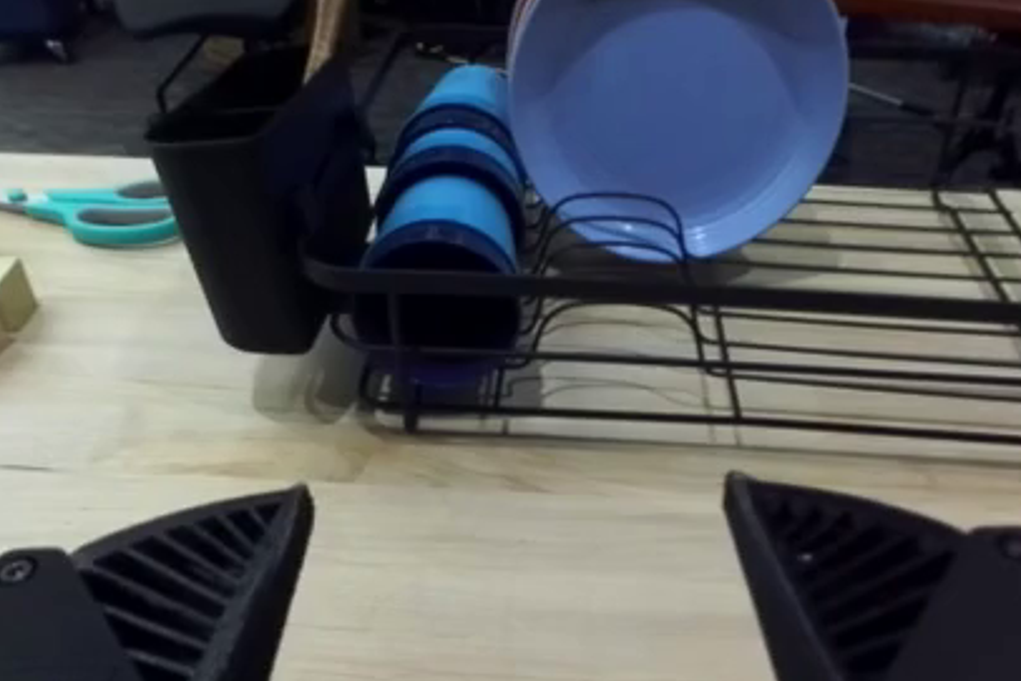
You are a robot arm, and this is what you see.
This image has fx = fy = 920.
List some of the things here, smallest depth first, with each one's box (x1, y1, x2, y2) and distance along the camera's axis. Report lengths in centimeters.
- black utensil holder: [146, 48, 370, 354]; 35.3 cm
- blue cup: [352, 176, 521, 387]; 39.1 cm

